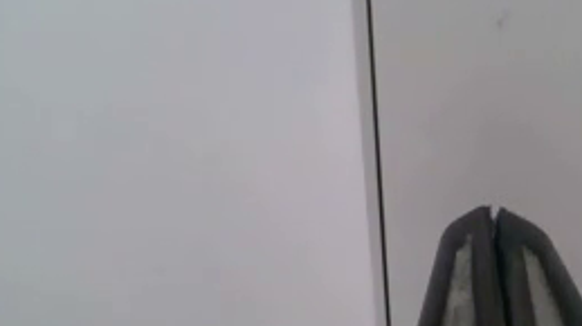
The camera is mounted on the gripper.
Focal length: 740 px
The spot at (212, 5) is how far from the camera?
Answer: 72.8 cm
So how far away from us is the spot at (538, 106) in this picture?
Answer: 45.6 cm
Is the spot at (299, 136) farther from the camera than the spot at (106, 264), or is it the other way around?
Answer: The spot at (106, 264)
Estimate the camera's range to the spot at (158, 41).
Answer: 75.5 cm
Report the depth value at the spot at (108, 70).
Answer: 77.8 cm
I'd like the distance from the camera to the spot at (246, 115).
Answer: 78.9 cm
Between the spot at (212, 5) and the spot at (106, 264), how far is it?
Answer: 36.2 cm
